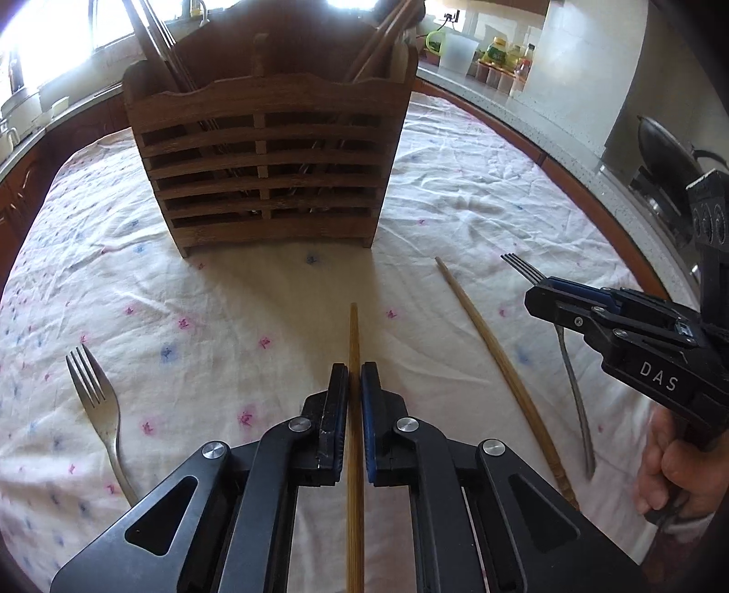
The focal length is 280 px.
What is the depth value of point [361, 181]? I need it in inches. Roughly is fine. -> 6
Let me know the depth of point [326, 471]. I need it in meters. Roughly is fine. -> 0.06
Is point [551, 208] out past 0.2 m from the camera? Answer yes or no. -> Yes
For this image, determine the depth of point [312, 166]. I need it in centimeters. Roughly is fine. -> 14
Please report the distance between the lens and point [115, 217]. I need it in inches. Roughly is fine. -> 8
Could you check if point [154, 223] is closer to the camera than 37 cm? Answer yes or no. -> Yes
